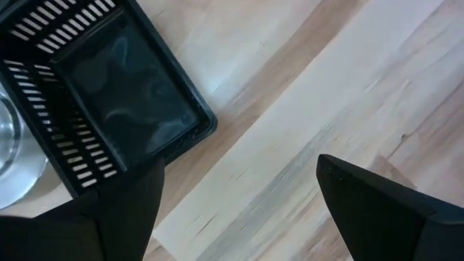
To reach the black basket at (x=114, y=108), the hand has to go left.
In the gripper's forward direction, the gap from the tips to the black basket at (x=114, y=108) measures 12 cm.
